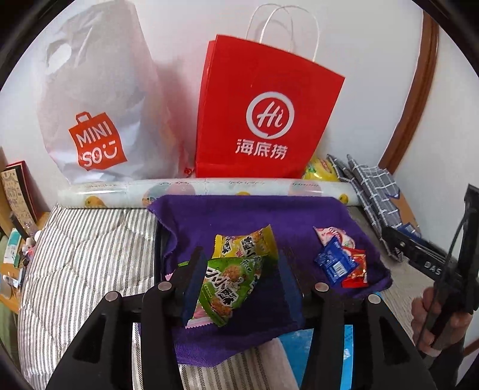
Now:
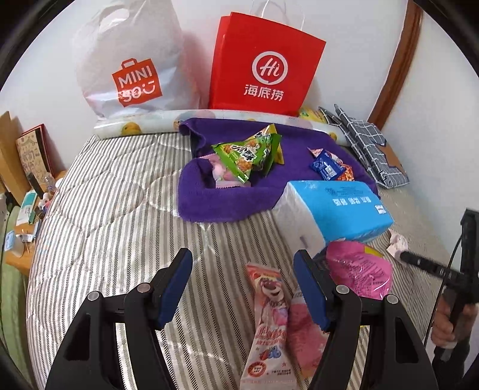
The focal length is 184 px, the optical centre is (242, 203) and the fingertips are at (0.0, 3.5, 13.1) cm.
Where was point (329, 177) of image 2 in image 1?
[336, 277]
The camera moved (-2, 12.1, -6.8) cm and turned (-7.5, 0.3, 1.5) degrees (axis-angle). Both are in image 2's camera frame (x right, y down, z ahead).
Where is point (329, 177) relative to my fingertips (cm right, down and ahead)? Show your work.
In image 1: (336, 277)
Lens distortion: too large to triangulate
Depth ≈ 30.8 cm
Right of the camera ≈ 15.8 cm
Down from the camera ≈ -4.7 cm
Offset = (right, down, depth) - fingertips = (15.8, -4.7, 30.8) - (0.0, 3.5, 13.1) = (15.8, -8.2, 17.7) cm
Between the fingers? no
